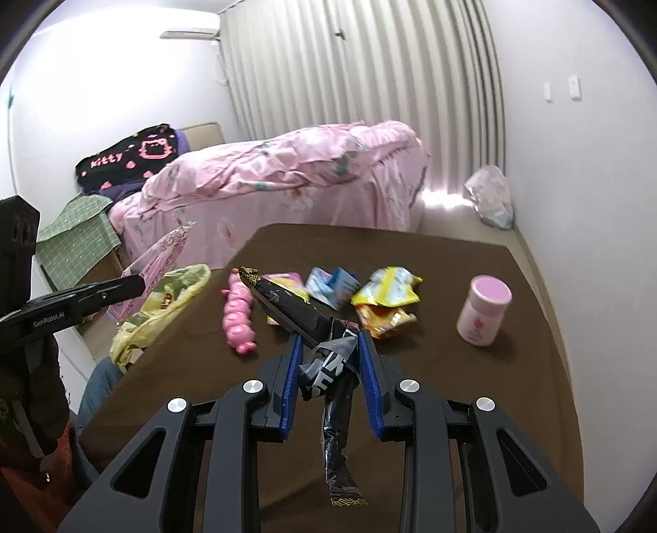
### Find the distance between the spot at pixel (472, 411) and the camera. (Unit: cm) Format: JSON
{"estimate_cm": 6.2}

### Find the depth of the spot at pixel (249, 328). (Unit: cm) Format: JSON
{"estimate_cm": 28.0}

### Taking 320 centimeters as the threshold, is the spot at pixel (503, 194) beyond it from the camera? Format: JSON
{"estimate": false}

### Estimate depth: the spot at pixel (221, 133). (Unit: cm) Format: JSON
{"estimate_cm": 228.6}

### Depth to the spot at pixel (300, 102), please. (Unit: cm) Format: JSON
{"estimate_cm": 211.3}

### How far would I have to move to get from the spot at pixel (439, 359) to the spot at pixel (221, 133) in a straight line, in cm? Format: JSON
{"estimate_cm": 292.8}

